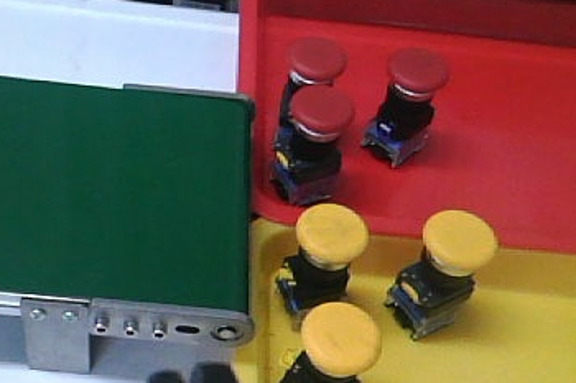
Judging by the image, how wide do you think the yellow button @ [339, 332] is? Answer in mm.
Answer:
36
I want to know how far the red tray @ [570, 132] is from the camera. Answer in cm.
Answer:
59.0
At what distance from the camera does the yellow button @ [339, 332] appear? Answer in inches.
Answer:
15.1
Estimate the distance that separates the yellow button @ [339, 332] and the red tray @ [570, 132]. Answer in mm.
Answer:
313
